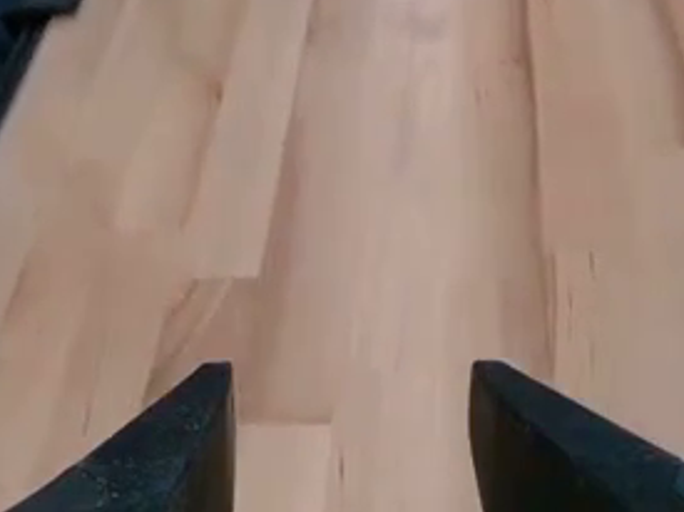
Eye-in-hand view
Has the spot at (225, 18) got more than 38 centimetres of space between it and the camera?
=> yes
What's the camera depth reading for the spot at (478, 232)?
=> 40.4 centimetres
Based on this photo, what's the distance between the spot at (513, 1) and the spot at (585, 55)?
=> 6.7 centimetres
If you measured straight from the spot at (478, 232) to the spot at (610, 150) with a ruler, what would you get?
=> 8.5 centimetres
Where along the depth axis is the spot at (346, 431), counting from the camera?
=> 35.0 centimetres
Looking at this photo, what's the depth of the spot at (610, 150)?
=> 42.4 centimetres
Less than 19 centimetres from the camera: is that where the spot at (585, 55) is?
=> no
